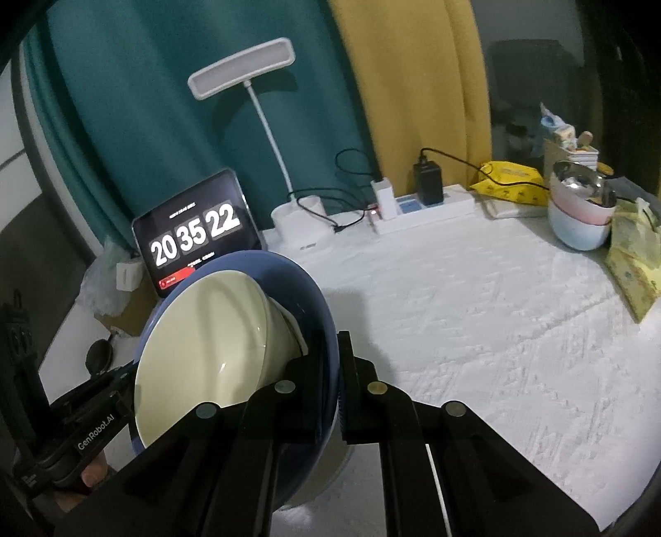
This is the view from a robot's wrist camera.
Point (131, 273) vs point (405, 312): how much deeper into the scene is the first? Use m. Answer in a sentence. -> Point (131, 273) is 0.073 metres farther back.
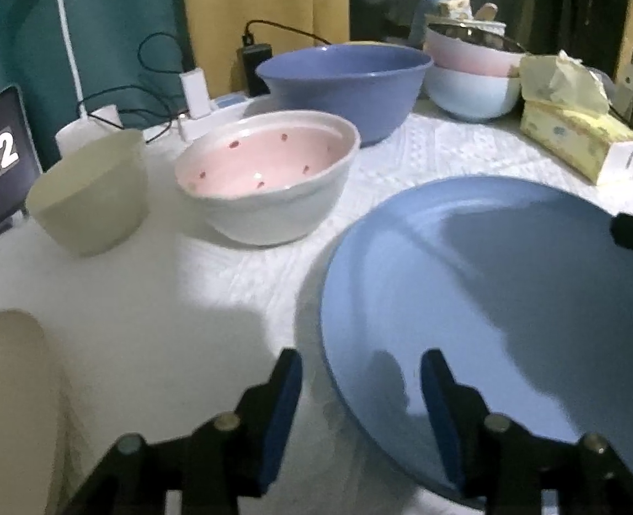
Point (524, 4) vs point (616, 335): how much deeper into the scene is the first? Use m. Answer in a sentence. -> Point (524, 4) is 0.646 metres farther back.
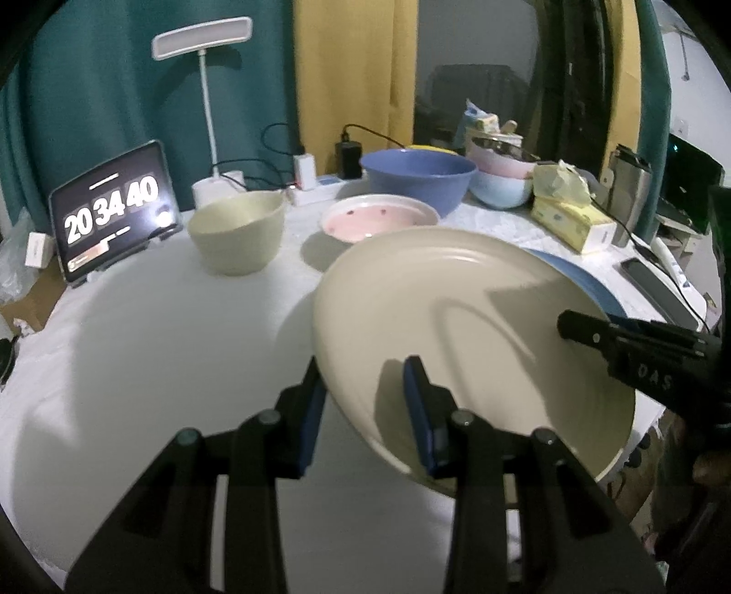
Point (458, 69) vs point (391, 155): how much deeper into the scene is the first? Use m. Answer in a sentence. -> Point (458, 69) is 0.255 metres farther back.
